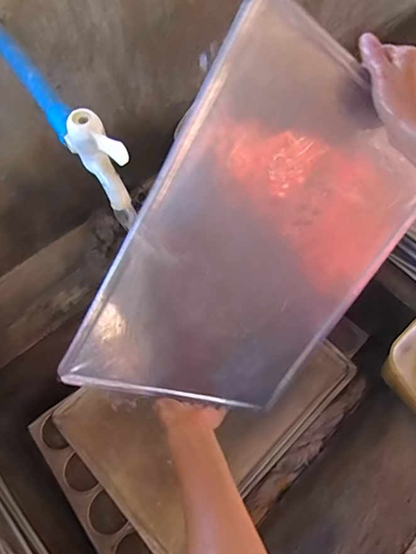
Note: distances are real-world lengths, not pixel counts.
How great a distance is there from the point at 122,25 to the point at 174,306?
0.393m

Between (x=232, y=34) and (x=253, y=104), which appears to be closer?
(x=232, y=34)

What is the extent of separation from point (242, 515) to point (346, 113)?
0.418 meters

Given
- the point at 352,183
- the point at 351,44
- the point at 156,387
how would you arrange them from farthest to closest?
the point at 351,44 > the point at 156,387 > the point at 352,183

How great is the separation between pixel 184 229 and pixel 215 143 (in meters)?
0.092

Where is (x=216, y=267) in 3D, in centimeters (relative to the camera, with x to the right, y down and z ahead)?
(1.0, -1.1, 48.2)

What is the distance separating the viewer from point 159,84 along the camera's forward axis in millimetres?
677

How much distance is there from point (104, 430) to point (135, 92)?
0.576 metres

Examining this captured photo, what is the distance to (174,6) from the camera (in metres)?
0.605

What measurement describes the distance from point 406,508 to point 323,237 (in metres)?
0.369

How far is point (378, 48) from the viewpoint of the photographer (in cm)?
40.3

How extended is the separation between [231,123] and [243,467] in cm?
57.1

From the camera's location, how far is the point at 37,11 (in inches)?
19.59

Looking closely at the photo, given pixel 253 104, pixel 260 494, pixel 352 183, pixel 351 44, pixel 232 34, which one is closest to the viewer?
pixel 232 34

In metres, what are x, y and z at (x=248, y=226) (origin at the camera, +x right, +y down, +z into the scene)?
(0.047, -0.058, 0.480)

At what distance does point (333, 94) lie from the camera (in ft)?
1.386

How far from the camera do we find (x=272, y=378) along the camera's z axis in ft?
2.175

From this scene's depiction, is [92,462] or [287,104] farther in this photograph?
[92,462]

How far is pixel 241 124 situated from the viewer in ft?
1.342

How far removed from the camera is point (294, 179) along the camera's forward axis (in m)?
0.467

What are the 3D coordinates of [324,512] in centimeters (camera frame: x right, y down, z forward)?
(15.0, 30.3, 52.8)

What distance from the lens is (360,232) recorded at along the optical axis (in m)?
0.538

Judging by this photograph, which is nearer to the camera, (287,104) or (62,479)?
(287,104)
